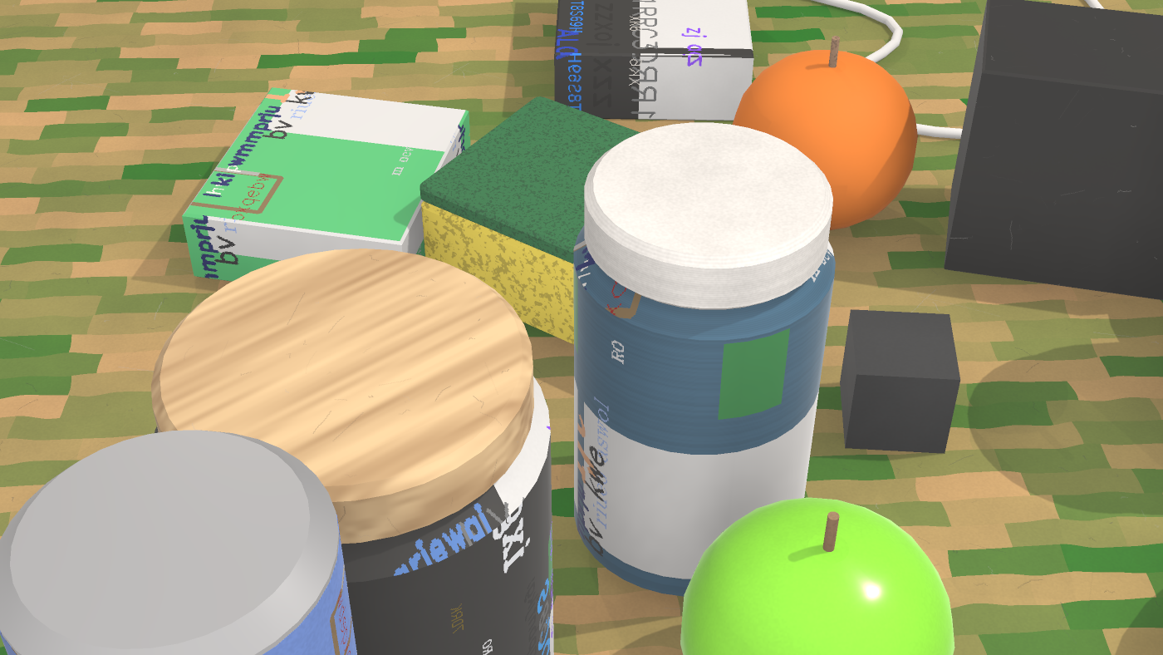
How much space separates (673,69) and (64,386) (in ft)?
0.79

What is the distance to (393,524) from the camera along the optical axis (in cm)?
28.0

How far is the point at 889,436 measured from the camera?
0.44 meters

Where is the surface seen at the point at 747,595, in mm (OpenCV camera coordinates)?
(36, 58, 334)

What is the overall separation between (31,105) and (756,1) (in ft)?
0.96

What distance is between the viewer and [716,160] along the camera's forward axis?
35.5 centimetres

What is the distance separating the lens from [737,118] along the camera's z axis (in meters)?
0.51

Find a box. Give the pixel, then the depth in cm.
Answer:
(653, 58), 55.7 cm

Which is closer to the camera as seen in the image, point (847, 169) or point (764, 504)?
point (764, 504)

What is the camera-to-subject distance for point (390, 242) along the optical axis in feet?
1.56

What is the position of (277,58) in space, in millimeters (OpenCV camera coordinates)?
(-120, -106, 608)

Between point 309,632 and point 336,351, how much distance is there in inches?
3.18

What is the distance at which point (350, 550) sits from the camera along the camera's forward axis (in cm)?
28.4

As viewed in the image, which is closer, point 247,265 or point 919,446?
point 919,446

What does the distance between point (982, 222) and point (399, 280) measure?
0.24 meters

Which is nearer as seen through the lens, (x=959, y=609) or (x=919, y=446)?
(x=959, y=609)

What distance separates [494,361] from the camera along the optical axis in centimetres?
30.0

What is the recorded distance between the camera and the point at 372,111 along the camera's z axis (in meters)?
0.53
